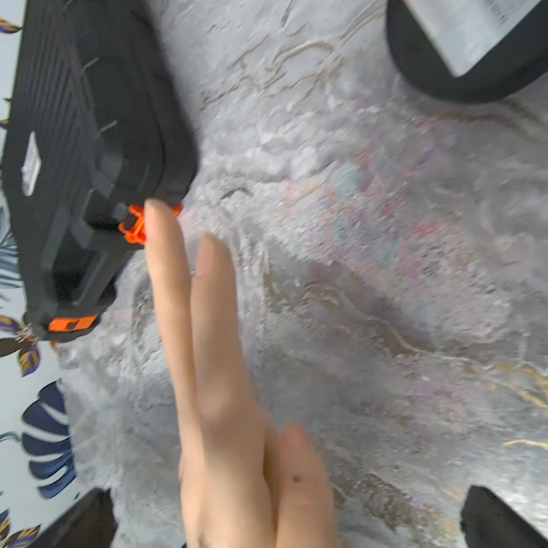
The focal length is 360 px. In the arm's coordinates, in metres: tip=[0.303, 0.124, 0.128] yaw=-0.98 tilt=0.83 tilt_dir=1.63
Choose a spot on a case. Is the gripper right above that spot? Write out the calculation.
Case: pixel (100, 148)
Going straight down, the gripper lands at: (458, 397)
Error right in the picture ≈ -0.227 m
Error up in the picture ≈ 0.143 m
Picture right, in the arm's axes = (cos(yaw), sin(yaw)) = (cos(-0.98), sin(-0.98)) = (0.557, -0.830)
Picture up, in the arm's axes = (-sin(yaw), cos(yaw)) = (0.830, 0.557)
Move = error right × picture right + error up × picture up = -0.227 × (0.557, -0.830) + 0.143 × (0.830, 0.557) = (-0.008, 0.268) m
Target = tip + move = (0.303, 0.124) + (-0.008, 0.268) = (0.295, 0.392) m
Length of the move = √((-0.008)² + 0.268²) = 0.268 m
Lined up (within 0.02 m)? 0.268 ≥ 0.02, so no
